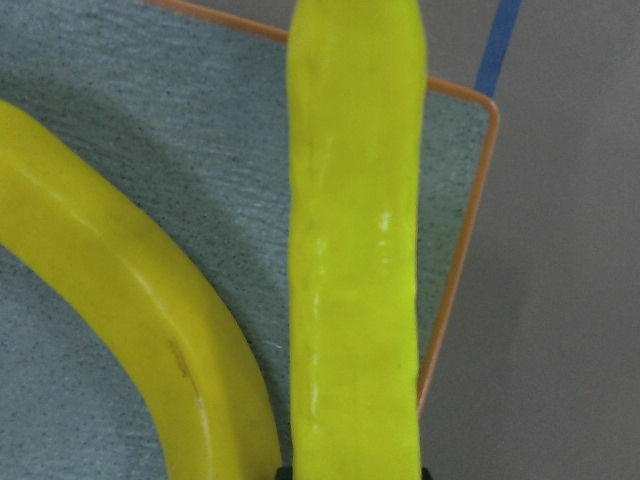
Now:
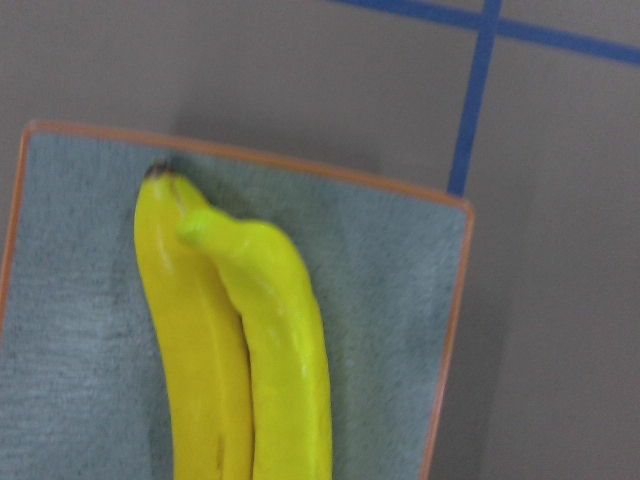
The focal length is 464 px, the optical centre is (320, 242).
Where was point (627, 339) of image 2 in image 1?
out of view
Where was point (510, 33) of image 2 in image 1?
out of view
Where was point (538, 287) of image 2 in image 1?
[558, 261]
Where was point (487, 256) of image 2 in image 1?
[501, 217]
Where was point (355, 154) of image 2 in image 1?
hidden
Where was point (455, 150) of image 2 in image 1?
[478, 82]
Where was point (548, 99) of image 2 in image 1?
[599, 33]
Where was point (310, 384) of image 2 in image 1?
moved
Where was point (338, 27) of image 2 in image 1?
out of view
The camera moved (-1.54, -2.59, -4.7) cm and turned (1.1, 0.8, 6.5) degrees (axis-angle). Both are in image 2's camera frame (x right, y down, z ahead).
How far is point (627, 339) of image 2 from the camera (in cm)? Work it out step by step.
In image 1: out of view, so can't triangulate
Depth by eye: about 27.4 cm
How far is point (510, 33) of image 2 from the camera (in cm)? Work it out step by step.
In image 1: out of view, so can't triangulate
Depth by eye: about 26.5 cm
